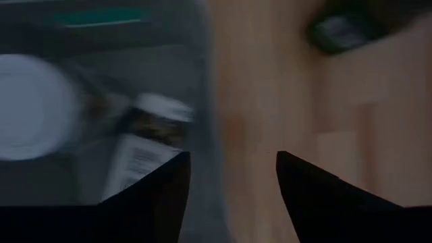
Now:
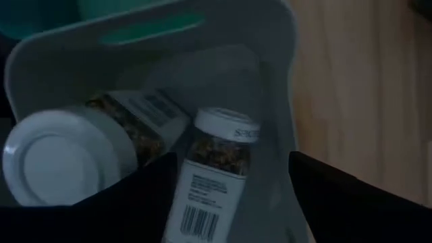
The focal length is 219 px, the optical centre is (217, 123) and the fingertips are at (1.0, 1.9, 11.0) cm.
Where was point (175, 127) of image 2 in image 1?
[119, 101]
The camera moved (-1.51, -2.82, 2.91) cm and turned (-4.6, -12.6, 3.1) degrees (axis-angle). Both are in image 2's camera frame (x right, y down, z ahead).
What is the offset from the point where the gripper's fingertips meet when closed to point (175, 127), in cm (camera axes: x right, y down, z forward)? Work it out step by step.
Match in image 1: (119, 101)
Lens distortion: small
Without the rotation = (119, 101) rotated by (4.6, 12.6, -3.1) degrees = (170, 89)
Parallax in y = 89 - 127 = -38 px
Pixels from centre = 89 - 123 = -34 px
Depth = (focal length · move down - pixels from centre · move ahead) / parallax = (219 · (-2.82) - (-34) · 2.91) / (-38) = (-617.58 - (-98.94)) / (-38) = -518.64 / (-38) = 13.6 cm
Right of the camera = (x - centre x) · depth / focal length = (175 - 217) · 13.6 / 219 = -2.6 cm
Down from the camera = (y - centre y) · depth / focal length = (127 - 123) · 13.6 / 219 = 0.2 cm
From the fingertips = (right, down, depth) - fingertips = (-2.6, 0.2, 13.6) - (1.0, 1.9, 11.0) = (-3.6, -1.7, 2.6) cm
Is that point where the fingertips would close? no
